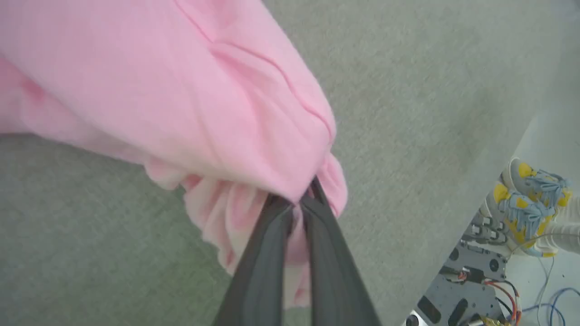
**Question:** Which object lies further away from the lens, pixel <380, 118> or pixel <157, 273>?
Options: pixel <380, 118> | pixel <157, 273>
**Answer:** pixel <380, 118>

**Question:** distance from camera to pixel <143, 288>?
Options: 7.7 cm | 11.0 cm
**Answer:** 11.0 cm

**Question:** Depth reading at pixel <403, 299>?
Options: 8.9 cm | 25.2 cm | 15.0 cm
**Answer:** 15.0 cm

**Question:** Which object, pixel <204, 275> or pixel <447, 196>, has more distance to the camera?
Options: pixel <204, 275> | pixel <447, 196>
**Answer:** pixel <447, 196>

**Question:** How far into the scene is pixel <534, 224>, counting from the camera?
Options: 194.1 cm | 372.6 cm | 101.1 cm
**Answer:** 101.1 cm

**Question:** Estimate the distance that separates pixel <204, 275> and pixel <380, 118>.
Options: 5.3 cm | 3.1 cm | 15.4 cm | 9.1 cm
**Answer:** 15.4 cm

